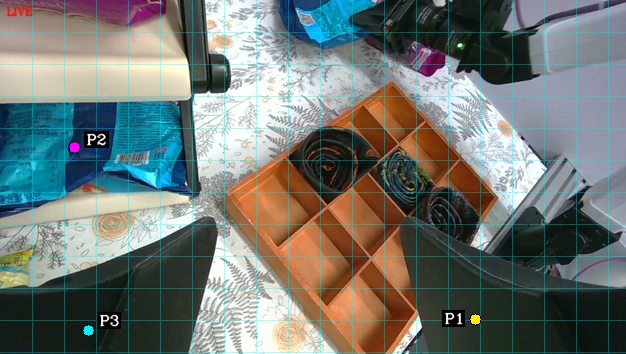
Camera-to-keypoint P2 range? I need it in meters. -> 0.303m
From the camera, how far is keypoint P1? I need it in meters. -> 0.082m
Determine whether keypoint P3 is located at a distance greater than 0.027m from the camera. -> yes
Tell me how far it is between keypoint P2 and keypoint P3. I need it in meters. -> 0.308m
